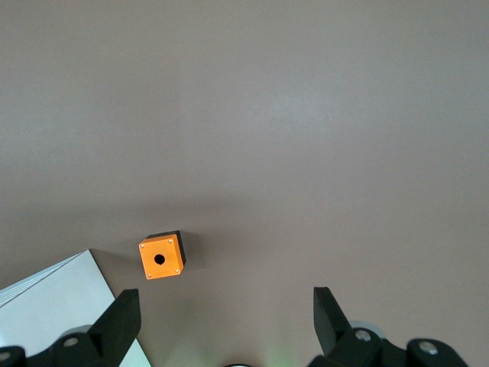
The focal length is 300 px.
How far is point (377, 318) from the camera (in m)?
0.682
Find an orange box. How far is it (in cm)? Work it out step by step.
Location: (163, 259)
Edge pixels: (141, 259), (183, 251)
Apparent span = sqrt((183 - 141)^2 + (259 - 251)^2) = 43 px
True span: about 8.5 cm
Distance from the camera = focal length * true span / apparent span = 300 * 8.5 / 43 = 59.3 cm
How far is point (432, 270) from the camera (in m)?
0.665
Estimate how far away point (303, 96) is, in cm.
61.6
